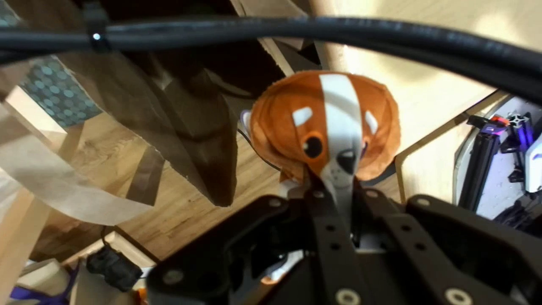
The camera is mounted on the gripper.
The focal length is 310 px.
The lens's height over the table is 274mm.
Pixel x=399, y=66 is 0mm above the table.
